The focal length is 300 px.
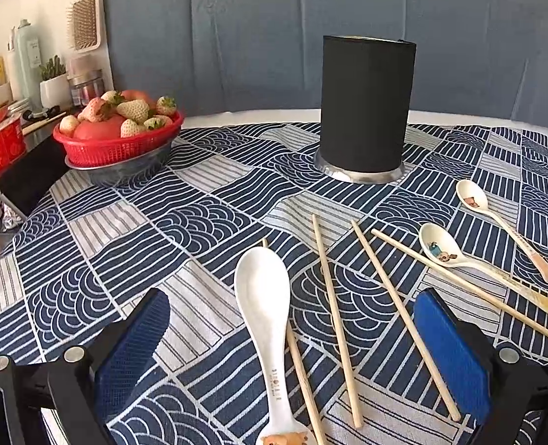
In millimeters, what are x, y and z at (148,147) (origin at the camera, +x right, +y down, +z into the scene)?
(-144, -84, 320)

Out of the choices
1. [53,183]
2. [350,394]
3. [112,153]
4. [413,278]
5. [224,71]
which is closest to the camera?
[350,394]

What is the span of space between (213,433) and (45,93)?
2.076ft

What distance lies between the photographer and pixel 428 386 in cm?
14.3

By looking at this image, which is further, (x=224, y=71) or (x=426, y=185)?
(x=224, y=71)

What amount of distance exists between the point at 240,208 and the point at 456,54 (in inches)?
22.18

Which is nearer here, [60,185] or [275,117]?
[60,185]

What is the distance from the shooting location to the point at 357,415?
13.2 cm

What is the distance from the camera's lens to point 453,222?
26.6 cm

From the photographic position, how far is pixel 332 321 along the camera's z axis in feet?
0.622

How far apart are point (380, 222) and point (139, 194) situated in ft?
0.852

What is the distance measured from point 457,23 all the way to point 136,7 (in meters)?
0.642

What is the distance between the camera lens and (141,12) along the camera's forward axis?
42.9 cm

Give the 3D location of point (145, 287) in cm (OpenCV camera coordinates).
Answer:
(-10.0, 5.1, 21.7)

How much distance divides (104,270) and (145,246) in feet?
0.146

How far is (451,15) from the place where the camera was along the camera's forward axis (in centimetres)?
42.7

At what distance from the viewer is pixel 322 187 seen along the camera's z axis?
33.0cm

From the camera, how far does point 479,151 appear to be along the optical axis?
0.406m

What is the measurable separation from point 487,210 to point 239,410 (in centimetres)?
30.4

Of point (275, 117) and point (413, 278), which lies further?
point (275, 117)

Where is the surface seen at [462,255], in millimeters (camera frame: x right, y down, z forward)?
(158, 30, 219)

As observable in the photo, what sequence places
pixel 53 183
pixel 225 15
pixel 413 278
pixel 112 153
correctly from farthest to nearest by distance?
pixel 225 15 > pixel 53 183 > pixel 112 153 > pixel 413 278

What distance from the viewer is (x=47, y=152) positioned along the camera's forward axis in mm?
345
